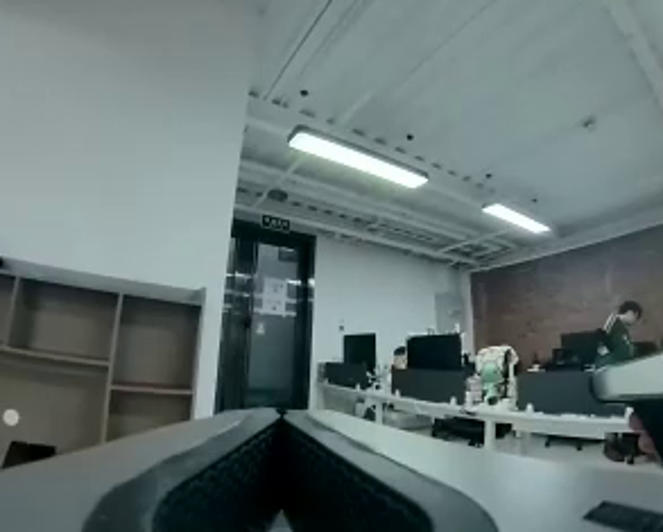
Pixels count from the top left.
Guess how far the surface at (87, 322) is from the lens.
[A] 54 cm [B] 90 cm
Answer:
[B]
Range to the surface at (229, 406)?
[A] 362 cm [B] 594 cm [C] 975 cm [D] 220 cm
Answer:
[A]
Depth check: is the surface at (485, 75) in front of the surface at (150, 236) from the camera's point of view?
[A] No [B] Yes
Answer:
[A]
